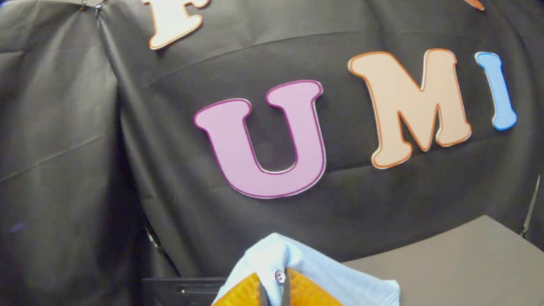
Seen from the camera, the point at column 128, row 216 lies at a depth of 20.4in.
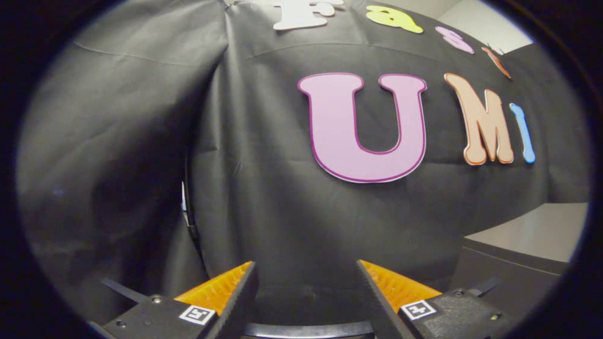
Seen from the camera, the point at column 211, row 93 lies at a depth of 15.5in.
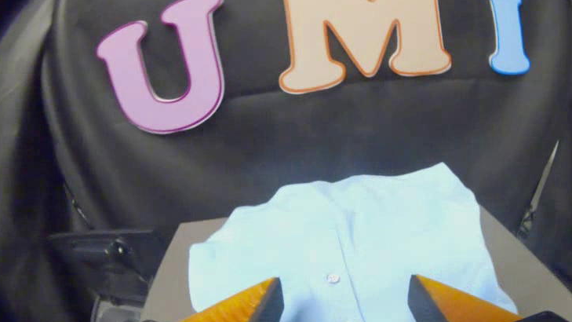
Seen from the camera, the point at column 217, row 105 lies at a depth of 18.1in.
